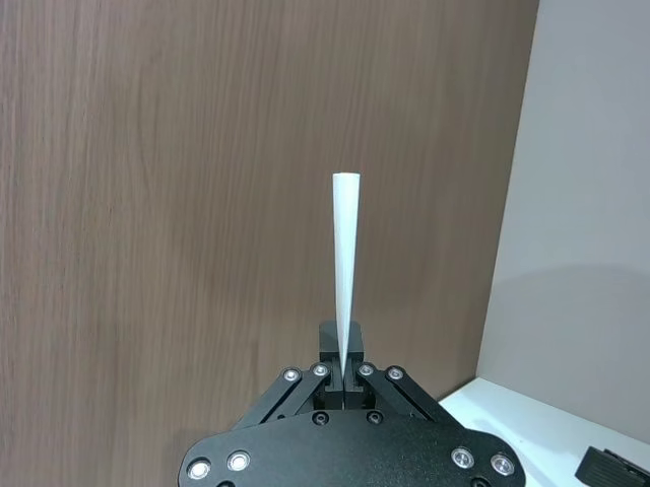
<question>What's farther from the viewpoint: the surface at (293, 238) or the surface at (616, 428)?</question>
<answer>The surface at (616, 428) lies farther out.</answer>
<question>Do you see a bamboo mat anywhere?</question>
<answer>no</answer>
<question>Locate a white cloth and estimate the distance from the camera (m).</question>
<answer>There isn't a white cloth in this view.</answer>
<question>For this image, determine the depth of the surface at (463, 194). A rough figure will do.</question>
<answer>Looks like 0.59m.</answer>
